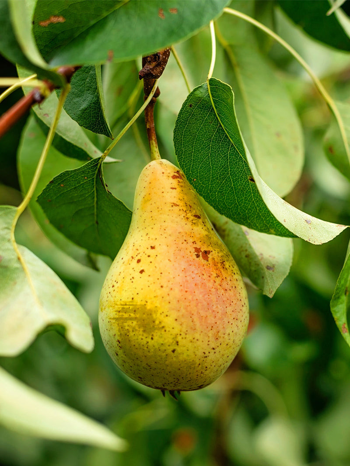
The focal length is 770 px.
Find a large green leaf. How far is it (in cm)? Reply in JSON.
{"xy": [234, 169], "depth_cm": 31.8}
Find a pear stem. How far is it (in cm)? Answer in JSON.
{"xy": [148, 81], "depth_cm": 33.1}
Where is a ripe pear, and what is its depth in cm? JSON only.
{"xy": [172, 289], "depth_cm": 29.8}
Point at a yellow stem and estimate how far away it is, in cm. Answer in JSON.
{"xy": [40, 162], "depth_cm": 29.0}
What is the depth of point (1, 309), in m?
0.28
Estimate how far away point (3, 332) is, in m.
0.27
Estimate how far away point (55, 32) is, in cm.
29.3
